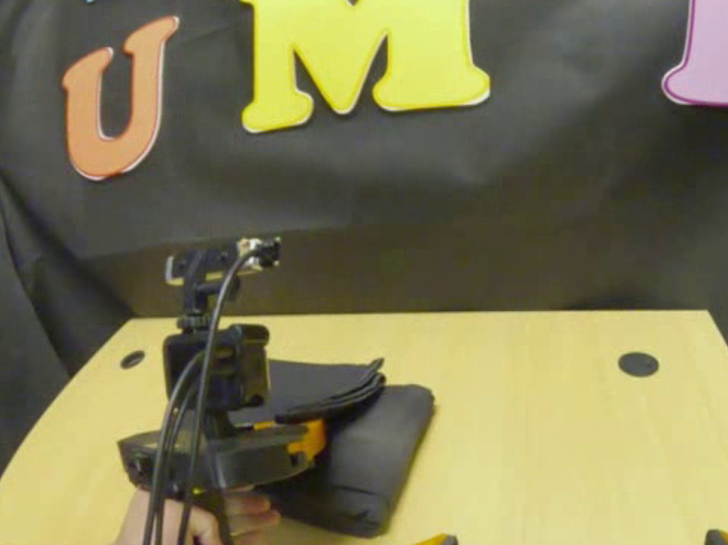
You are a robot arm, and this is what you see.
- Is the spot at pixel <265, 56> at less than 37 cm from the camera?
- no
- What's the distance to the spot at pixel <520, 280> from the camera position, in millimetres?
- 685 mm
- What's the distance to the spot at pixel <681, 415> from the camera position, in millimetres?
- 480 mm
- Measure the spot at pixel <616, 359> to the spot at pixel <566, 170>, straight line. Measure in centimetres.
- 30.8 cm
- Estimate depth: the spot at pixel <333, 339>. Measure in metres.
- 0.781 m
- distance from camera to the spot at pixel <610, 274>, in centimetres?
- 63.4 cm
